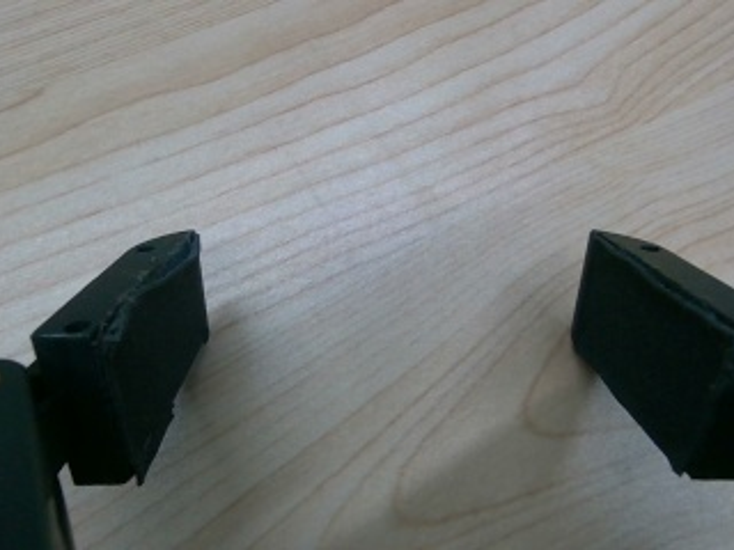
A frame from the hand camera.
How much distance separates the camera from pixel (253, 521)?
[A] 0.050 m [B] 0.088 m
[B] 0.088 m

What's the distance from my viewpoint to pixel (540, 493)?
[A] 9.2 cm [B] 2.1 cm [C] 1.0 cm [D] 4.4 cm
[A] 9.2 cm

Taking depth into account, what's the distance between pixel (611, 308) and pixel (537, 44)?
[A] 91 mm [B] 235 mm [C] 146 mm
[A] 91 mm

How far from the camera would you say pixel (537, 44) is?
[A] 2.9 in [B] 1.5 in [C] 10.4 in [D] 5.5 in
[D] 5.5 in

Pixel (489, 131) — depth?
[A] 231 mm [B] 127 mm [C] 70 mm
[B] 127 mm

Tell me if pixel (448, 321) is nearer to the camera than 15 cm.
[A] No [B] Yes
[B] Yes

